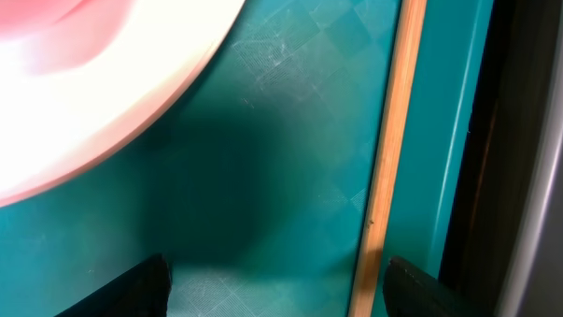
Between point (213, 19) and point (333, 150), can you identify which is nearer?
point (213, 19)

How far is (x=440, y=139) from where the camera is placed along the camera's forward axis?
0.097 m

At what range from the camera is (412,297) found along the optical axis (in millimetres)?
77

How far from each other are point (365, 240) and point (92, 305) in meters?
0.079

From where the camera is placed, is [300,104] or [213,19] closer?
[213,19]

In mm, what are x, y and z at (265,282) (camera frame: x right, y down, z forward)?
(-5, 43, 103)

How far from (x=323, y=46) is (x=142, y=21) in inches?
2.11

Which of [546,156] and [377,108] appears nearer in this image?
[546,156]

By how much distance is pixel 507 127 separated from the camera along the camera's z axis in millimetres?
103

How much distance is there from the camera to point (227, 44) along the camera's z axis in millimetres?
93

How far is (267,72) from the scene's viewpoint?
3.75 inches

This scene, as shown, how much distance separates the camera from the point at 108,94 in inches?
3.21

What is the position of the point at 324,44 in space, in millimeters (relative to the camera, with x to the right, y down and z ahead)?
(14, -36, 97)

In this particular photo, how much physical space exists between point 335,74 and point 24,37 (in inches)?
3.52

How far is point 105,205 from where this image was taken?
9.3 cm

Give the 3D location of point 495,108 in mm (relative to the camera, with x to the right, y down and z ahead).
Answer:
(76, -18, 108)

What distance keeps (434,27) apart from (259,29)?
0.056 metres

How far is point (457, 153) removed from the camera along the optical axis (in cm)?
9.6

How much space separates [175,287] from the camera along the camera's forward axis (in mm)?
99

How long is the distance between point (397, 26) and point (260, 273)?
0.307ft
